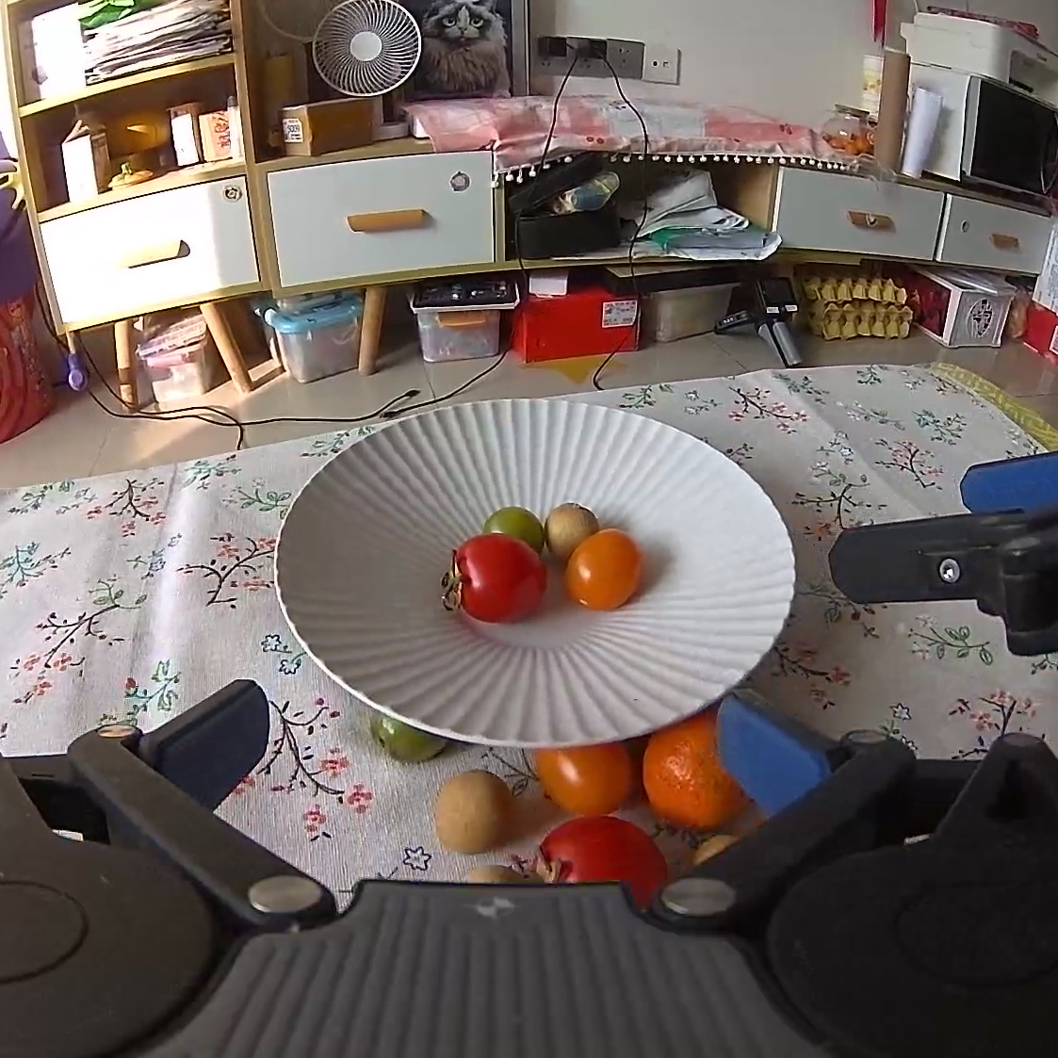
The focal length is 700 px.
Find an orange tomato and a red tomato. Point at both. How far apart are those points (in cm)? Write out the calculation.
Orange tomato: pixel (600, 576), depth ≈ 28.1 cm
Red tomato: pixel (496, 580), depth ≈ 27.5 cm
Gap in the image plane ≈ 4.2 cm
Depth gap = 28.1 - 27.5 = 0.6 cm
Straight-line distance = √(gap in the image plane² + depth gap²) = √(4.2² + 0.6²) = 4.2 cm
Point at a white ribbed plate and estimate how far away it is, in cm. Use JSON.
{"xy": [370, 537], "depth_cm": 30.3}
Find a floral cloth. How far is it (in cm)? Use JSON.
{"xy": [45, 614], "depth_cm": 29.5}
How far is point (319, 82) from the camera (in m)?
1.010
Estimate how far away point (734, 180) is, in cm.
118.9
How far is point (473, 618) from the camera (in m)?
0.290
